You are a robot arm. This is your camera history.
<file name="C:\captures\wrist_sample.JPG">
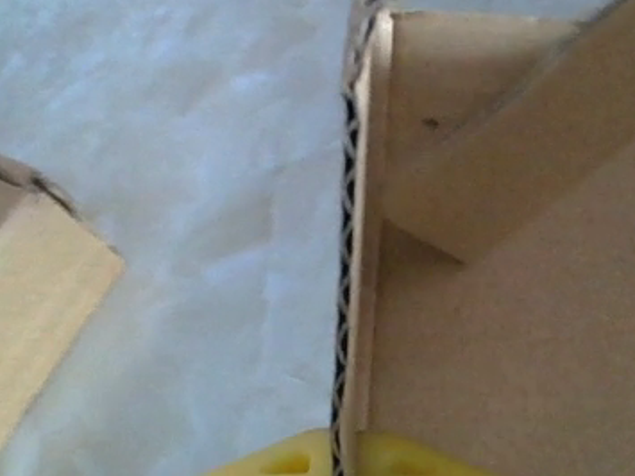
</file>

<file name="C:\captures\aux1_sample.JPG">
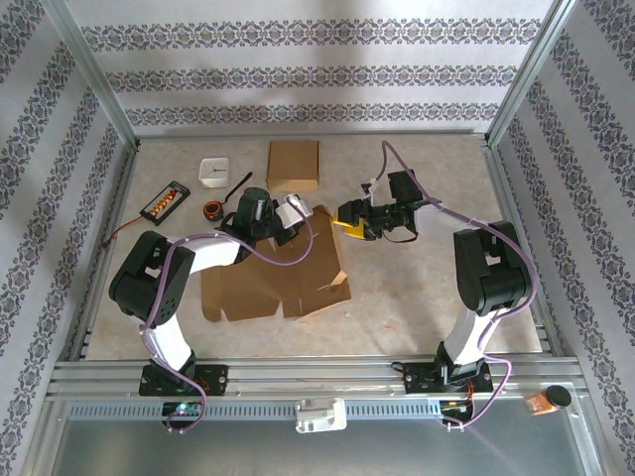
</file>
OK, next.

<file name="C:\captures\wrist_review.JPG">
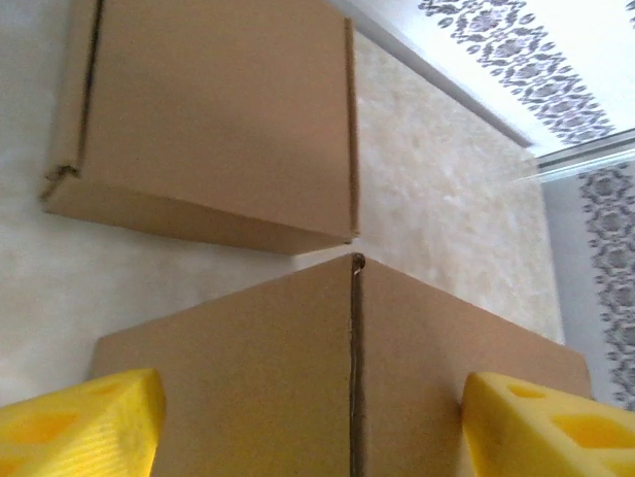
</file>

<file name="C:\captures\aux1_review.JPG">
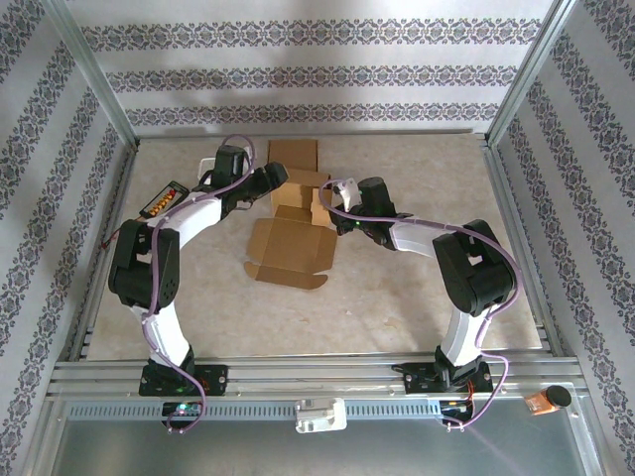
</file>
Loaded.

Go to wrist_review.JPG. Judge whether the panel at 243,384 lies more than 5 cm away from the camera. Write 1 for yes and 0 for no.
1
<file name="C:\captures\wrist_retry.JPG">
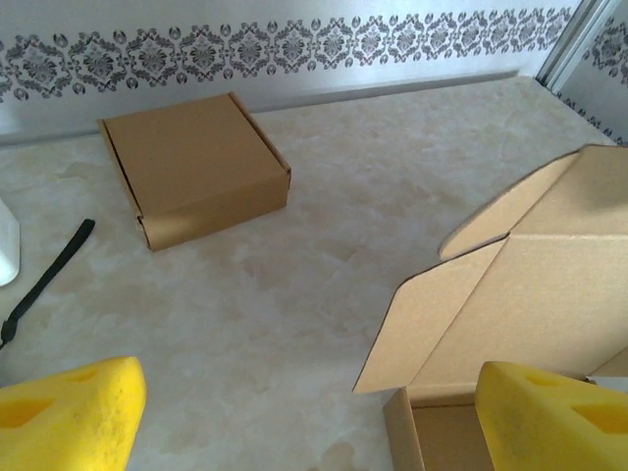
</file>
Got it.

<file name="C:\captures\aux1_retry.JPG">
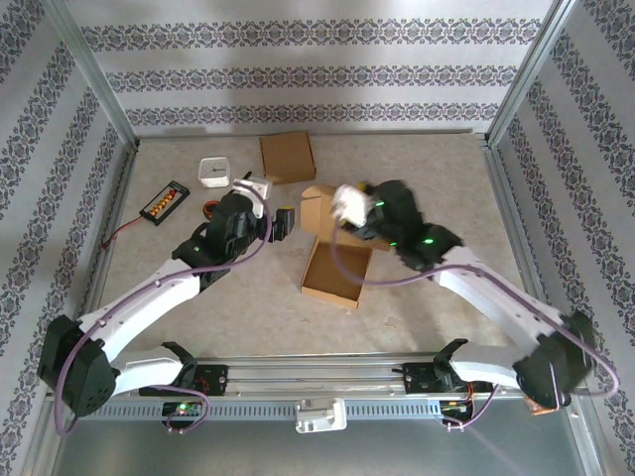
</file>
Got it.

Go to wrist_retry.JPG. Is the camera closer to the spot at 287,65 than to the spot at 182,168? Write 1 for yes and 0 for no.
0
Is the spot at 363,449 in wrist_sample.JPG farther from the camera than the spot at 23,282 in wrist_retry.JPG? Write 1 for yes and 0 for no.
0
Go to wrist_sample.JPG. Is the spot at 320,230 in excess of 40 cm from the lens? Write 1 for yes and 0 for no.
0
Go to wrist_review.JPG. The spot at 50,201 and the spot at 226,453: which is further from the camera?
the spot at 50,201
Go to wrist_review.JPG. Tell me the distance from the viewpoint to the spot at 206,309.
approx. 12.4 cm
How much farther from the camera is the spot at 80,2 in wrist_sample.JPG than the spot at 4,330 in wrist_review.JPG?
20.1 cm
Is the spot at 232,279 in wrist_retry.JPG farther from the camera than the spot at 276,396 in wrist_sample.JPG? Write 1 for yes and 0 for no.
1
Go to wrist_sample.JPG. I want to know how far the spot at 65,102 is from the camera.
approx. 31.6 cm
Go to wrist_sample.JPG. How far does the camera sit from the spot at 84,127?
approx. 30.2 cm
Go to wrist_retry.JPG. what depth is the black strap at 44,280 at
approx. 34.0 cm
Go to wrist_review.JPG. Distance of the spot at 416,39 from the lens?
approx. 42.4 cm
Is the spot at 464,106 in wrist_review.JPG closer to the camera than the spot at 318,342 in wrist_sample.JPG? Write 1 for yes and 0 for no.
0
